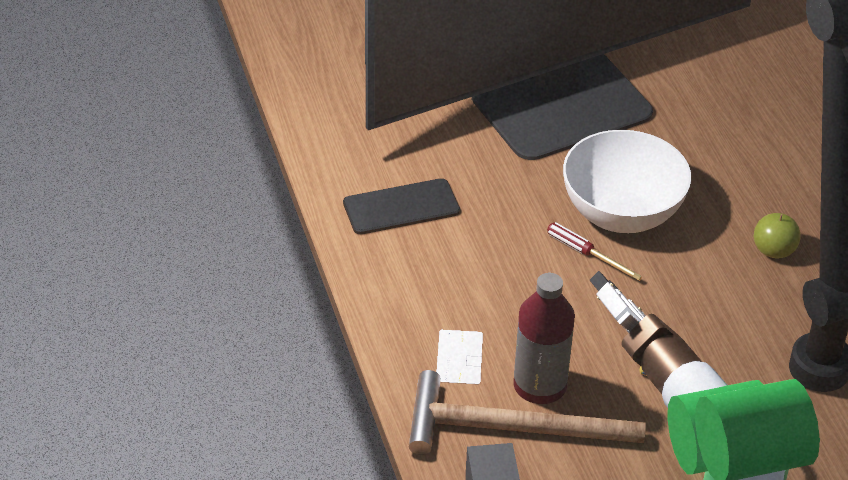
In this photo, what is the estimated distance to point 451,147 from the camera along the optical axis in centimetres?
257.9

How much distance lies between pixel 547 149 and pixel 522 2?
21.7 centimetres

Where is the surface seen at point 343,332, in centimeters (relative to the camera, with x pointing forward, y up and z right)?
(235.6, -11.7, -10.2)

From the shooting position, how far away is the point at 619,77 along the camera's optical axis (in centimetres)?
267.8

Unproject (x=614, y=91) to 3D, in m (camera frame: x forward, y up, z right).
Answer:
(2.656, 0.211, 0.271)

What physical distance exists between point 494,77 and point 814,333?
1.906 feet

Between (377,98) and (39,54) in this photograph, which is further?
(39,54)

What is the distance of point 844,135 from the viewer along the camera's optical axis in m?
2.078

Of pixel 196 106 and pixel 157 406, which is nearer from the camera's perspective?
pixel 157 406

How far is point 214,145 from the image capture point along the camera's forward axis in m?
3.571

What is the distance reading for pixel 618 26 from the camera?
2.588m

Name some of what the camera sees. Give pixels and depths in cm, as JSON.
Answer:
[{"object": "hammer", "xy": [506, 419], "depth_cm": 220.5}, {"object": "card", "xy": [459, 356], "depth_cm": 230.4}]

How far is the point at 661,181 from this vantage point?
8.215ft

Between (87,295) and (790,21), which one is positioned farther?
(87,295)

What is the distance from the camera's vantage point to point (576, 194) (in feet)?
7.921

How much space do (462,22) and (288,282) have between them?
3.257ft

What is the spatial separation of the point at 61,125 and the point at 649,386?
5.558 ft

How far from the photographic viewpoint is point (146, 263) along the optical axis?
3343 mm
